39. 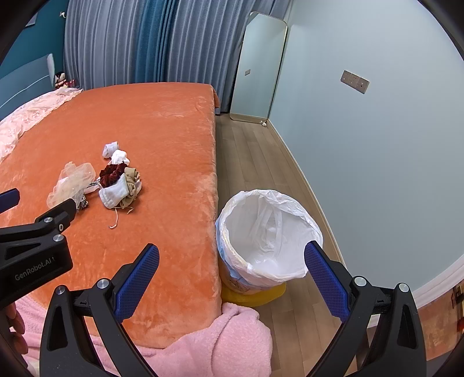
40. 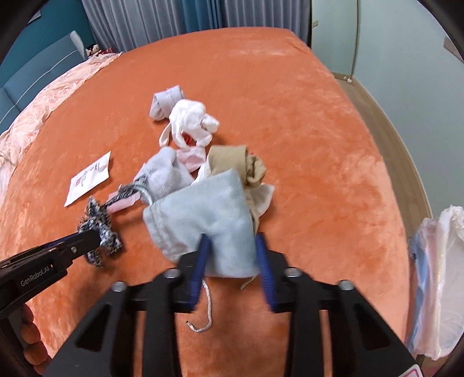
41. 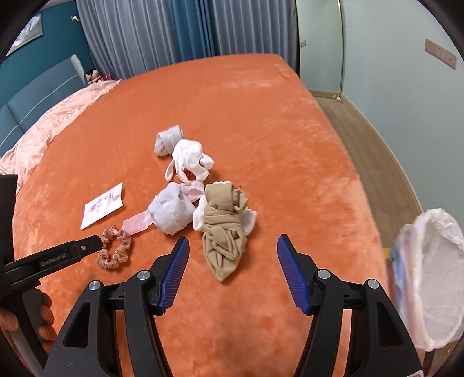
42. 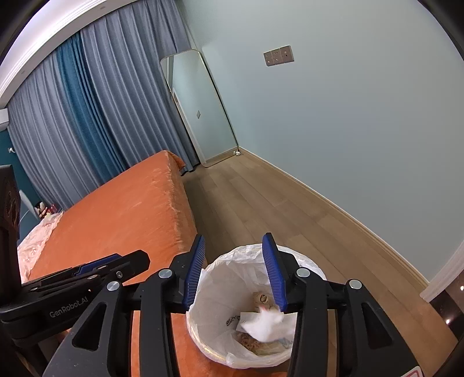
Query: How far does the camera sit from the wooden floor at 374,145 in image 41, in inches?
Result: The wooden floor at 374,145 in image 41 sits about 39.8 inches away.
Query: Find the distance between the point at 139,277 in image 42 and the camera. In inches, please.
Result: The depth is 16.4 inches.
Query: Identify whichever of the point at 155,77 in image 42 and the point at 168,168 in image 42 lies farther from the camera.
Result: The point at 155,77 in image 42 is the farther one.
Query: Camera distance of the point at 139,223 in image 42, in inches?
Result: 25.5 inches or so.
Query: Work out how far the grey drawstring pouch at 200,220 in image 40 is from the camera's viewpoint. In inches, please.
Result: The depth is 4.9 inches.
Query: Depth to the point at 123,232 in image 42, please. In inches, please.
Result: I'd say 24.8 inches.
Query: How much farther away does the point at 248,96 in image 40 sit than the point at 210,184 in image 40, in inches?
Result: Looks like 6.3 inches.
